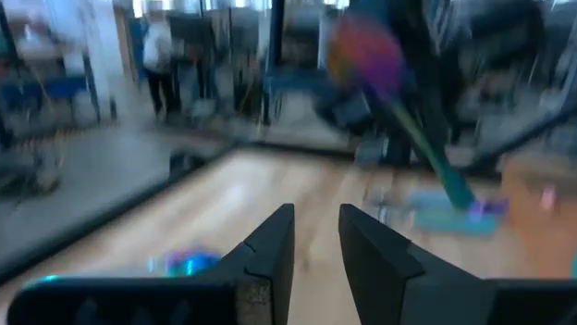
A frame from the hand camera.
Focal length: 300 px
How distant is the spot at <147, 82> from the spot at <122, 72>?
A) 0.8 ft B) 1.3 ft
B
Is the spot at <414, 309> nearer the camera than the spot at <109, 43> is?
A) Yes B) No
A
What's the z-distance of the spot at <241, 100> from the camera?
A) 41.7 ft B) 28.8 ft C) 13.7 ft D) 19.8 ft
C
Say how far the spot at <241, 100> is from the spot at <408, 305>.
A) 14.0 ft B) 8.5 ft
A
is the camera less than 10 ft away from the spot at <122, 72>
A) Yes B) No
B
Assess if the spot at <408, 305> is at a larger distance from the camera than the spot at <147, 82>.
A) Yes B) No
B
what is distance of the spot at <109, 40> to the camera
A) 13.6 ft B) 33.6 ft C) 8.7 ft D) 21.4 ft
A
